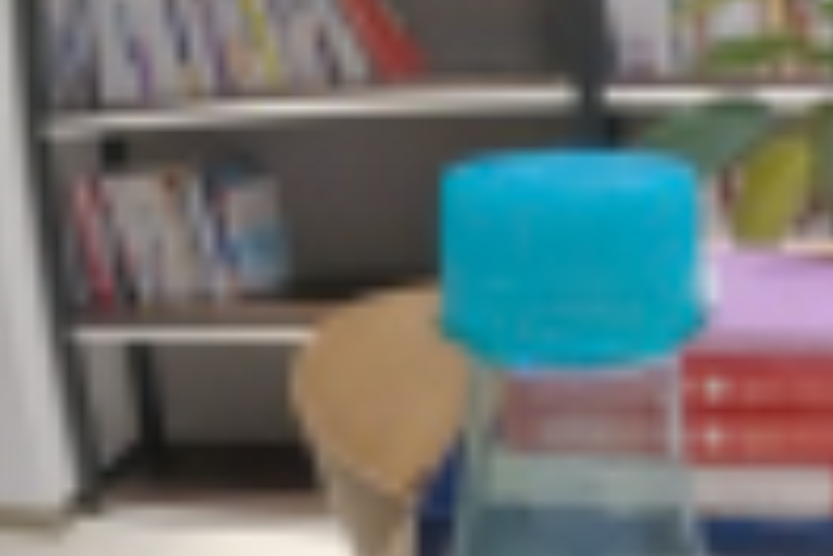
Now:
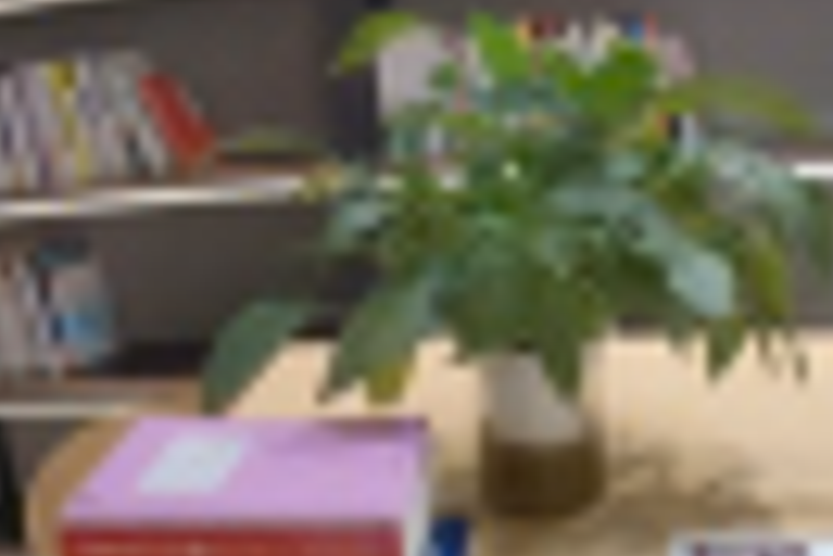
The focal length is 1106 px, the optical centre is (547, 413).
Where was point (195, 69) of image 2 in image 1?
out of view
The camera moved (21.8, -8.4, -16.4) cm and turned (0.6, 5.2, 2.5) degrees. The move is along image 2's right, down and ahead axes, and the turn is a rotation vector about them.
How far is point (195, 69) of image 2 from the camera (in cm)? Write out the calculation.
In image 1: out of view, so can't triangulate
Estimated depth ≈ 213.0 cm
